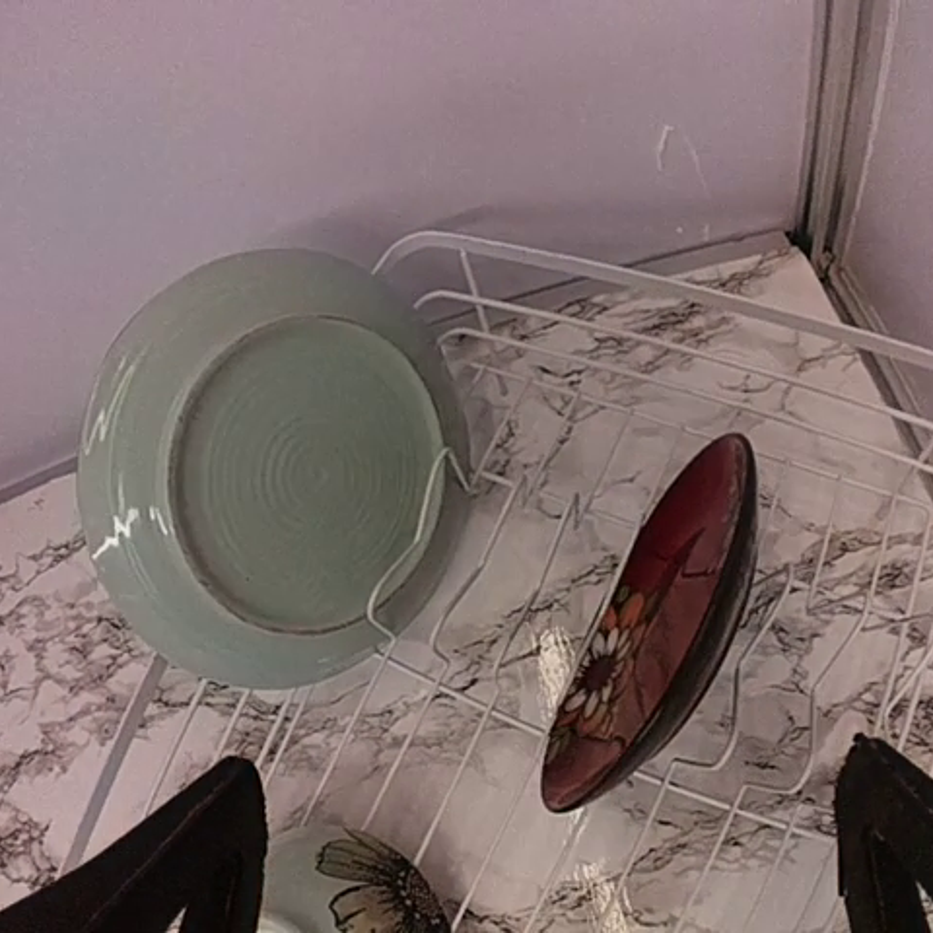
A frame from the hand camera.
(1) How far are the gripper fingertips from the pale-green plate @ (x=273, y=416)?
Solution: 20.5 centimeters
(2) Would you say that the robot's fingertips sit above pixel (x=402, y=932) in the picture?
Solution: Yes
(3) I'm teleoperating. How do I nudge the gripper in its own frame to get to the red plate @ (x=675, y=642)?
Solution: Right: 4.1 centimeters / down: 4.9 centimeters / forward: 9.2 centimeters
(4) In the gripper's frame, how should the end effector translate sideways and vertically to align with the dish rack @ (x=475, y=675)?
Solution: Left: 3.3 centimeters / down: 15.6 centimeters
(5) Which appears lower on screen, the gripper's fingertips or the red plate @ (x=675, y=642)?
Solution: The gripper's fingertips
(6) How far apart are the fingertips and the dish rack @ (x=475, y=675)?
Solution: 24.8 centimeters
